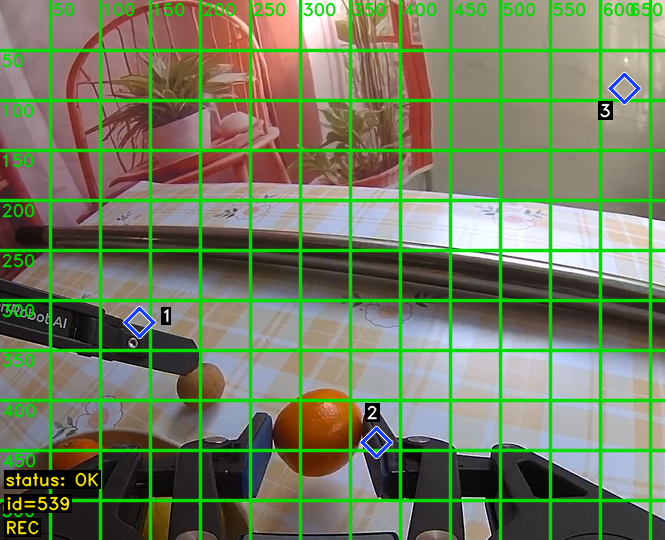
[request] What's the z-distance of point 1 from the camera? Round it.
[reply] 30 cm
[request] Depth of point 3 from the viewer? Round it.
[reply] 91 cm
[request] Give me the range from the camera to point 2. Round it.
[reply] 11 cm
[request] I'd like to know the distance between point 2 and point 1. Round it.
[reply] 26 cm
